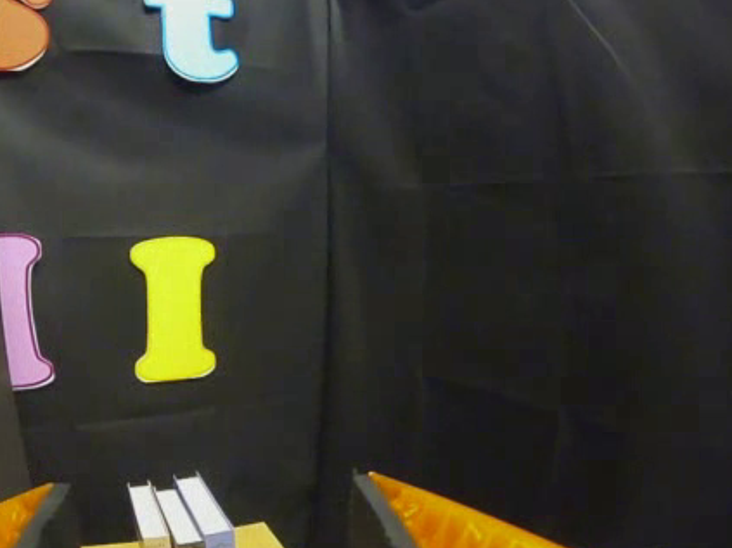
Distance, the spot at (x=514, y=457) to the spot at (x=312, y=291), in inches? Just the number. 19.5
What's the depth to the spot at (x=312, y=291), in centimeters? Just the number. 100.5
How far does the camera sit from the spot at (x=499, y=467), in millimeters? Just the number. 719
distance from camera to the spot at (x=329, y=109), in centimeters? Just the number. 100.4
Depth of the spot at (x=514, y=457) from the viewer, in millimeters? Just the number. 699
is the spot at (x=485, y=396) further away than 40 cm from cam Yes
